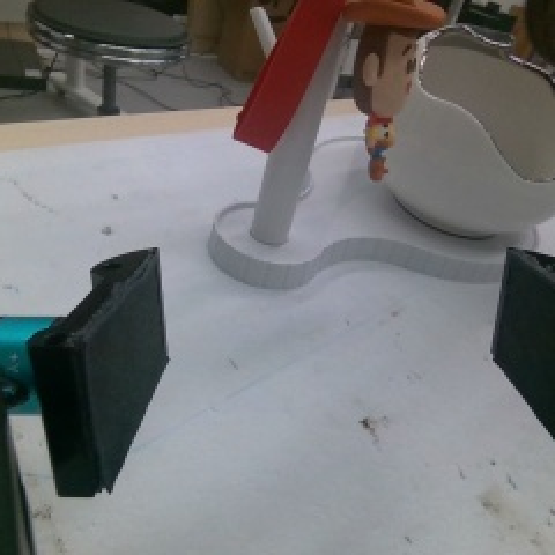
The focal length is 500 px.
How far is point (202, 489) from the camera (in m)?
0.159
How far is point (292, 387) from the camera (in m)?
0.202
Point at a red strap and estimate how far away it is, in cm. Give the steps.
Position in the image: (280, 84)
Endpoints: (269, 60), (310, 80)
Apparent size = √((310 − 269)² + (80 − 60)²) = 46 px
Real size ≈ 1.8 cm
Depth = focal length × real size / apparent size = 500 × 1.8 / 46 = 19.6 cm
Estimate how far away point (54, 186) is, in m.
0.273
